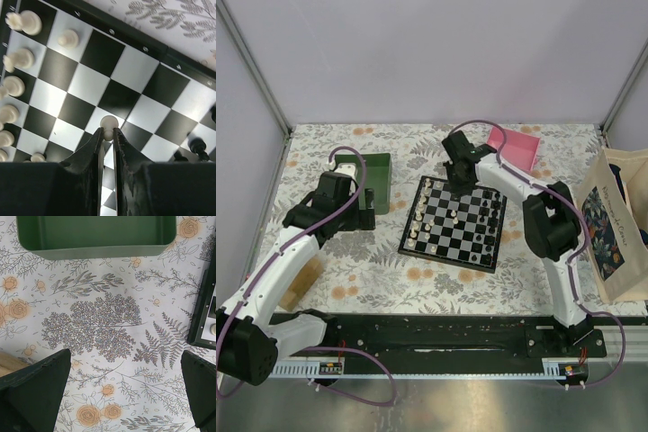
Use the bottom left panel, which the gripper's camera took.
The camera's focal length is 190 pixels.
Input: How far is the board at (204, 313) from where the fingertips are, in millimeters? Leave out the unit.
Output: 176
